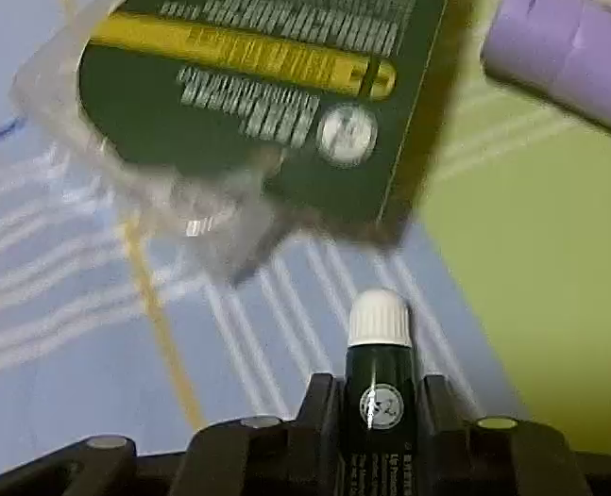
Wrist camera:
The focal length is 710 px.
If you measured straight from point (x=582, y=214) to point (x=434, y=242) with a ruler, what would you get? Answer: about 4.2 cm
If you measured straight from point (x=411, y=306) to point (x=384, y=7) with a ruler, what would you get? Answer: about 7.7 cm
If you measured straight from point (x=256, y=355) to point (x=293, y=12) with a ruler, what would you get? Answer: about 8.8 cm
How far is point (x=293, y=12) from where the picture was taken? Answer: about 17.3 cm
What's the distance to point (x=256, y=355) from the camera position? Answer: about 18.0 cm
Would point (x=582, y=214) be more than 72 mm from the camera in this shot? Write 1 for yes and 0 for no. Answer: 1
